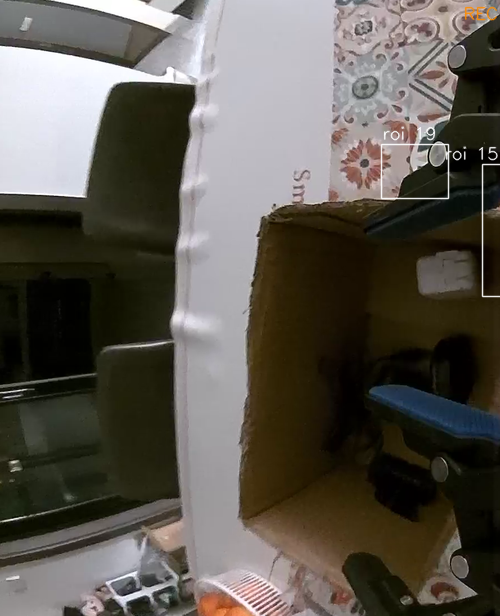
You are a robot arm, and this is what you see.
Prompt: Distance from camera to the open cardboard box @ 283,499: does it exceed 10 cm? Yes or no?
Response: yes

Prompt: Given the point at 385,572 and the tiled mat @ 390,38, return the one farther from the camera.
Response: the tiled mat @ 390,38

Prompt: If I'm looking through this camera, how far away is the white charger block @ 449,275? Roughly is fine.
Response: approx. 21 cm

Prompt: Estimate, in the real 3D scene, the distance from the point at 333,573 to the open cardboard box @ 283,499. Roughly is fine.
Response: approx. 9 cm

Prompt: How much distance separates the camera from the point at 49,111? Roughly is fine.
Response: approx. 100 cm

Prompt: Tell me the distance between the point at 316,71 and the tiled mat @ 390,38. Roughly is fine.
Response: approx. 10 cm

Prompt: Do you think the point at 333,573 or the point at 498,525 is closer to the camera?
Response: the point at 498,525

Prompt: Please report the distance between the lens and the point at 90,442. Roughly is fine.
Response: approx. 143 cm

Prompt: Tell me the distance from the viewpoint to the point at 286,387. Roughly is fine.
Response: approx. 24 cm

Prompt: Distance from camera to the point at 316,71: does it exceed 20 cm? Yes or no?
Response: yes

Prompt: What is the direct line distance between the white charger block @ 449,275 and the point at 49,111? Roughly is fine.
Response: approx. 140 cm

